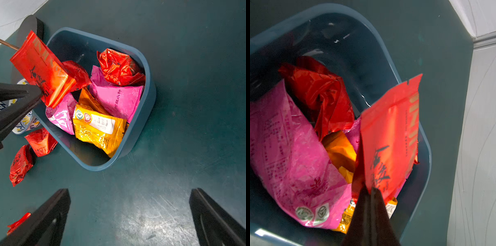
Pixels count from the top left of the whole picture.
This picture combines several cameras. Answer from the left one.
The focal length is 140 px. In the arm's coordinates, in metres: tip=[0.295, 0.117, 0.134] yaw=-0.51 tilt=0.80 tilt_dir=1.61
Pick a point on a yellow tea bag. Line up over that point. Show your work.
Yellow tea bag: at (98, 127)
Going straight down, the gripper lands at: (164, 173)
Error right in the picture ≈ -0.078 m
Error up in the picture ≈ 0.062 m
Picture right, in the arm's axes = (cos(yaw), sin(yaw)) = (cos(-0.51), sin(-0.51)) = (0.873, -0.488)
Picture up, in the arm's axes = (-sin(yaw), cos(yaw)) = (0.488, 0.873)
Move = error right × picture right + error up × picture up = -0.078 × (0.873, -0.488) + 0.062 × (0.488, 0.873) = (-0.038, 0.092) m
Goal = tip + move = (0.295, 0.117) + (-0.038, 0.092) = (0.257, 0.209) m
Length of the move = √((-0.038)² + 0.092²) = 0.100 m
Lined up to begin with (within 0.02 m)? 0.100 ≥ 0.02, so no
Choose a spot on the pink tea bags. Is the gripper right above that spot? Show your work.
Pink tea bags: at (117, 99)
Going straight down, the gripper lands at: (164, 173)
Error right in the picture ≈ -0.053 m
Error up in the picture ≈ 0.101 m
Picture right, in the arm's axes = (cos(yaw), sin(yaw)) = (cos(-0.51), sin(-0.51)) = (0.873, -0.488)
Picture up, in the arm's axes = (-sin(yaw), cos(yaw)) = (0.488, 0.873)
Move = error right × picture right + error up × picture up = -0.053 × (0.873, -0.488) + 0.101 × (0.488, 0.873) = (0.003, 0.114) m
Goal = tip + move = (0.295, 0.117) + (0.003, 0.114) = (0.298, 0.231) m
Length of the move = √(0.003² + 0.114²) = 0.114 m
Lined up (within 0.02 m)? 0.114 ≥ 0.02, so no
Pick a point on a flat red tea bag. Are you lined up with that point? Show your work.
Flat red tea bag: at (40, 66)
Going straight down, the gripper lands at: (164, 173)
Error right in the picture ≈ -0.129 m
Error up in the picture ≈ 0.134 m
Picture right, in the arm's axes = (cos(yaw), sin(yaw)) = (cos(-0.51), sin(-0.51)) = (0.873, -0.488)
Picture up, in the arm's axes = (-sin(yaw), cos(yaw)) = (0.488, 0.873)
Move = error right × picture right + error up × picture up = -0.129 × (0.873, -0.488) + 0.134 × (0.488, 0.873) = (-0.047, 0.180) m
Goal = tip + move = (0.295, 0.117) + (-0.047, 0.180) = (0.248, 0.297) m
Length of the move = √((-0.047)² + 0.180²) = 0.186 m
Lined up (within 0.02 m)? 0.186 ≥ 0.02, so no
